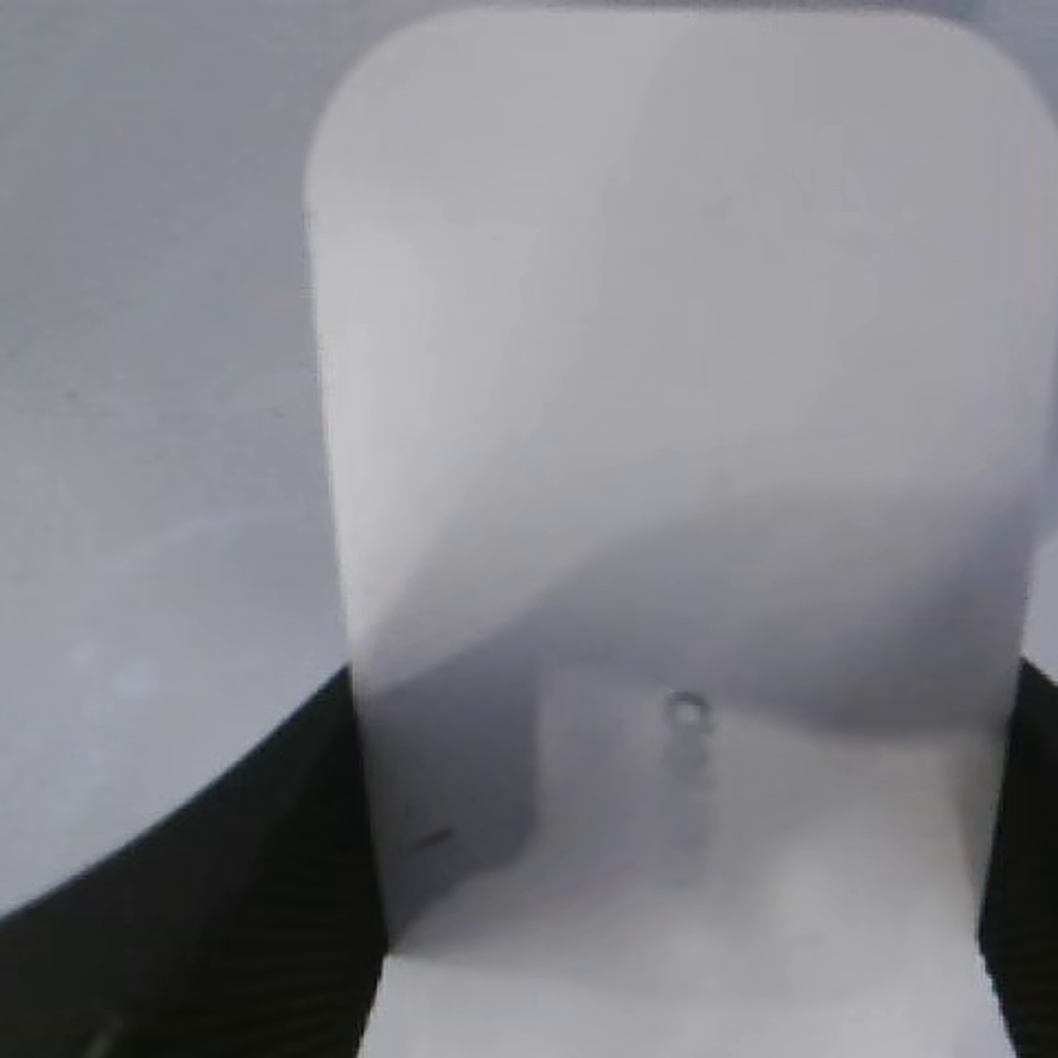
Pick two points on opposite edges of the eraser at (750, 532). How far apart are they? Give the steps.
Actual span ≈ 6.0 cm
Edges: (336, 532), (1034, 532)
Span in the image = 1034 - 336 = 698 px
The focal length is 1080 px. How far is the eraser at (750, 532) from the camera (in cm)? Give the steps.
Depth = focal length · actual span / span in the image = 1080 · 6.0 / 698 = 9.3 cm
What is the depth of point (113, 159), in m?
0.127
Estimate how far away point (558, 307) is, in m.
0.086
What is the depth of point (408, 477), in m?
0.090
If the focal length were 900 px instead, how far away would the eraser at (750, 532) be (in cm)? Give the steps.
Depth = focal length · actual span / span in the image = 900 · 6.0 / 698 = 7.7 cm
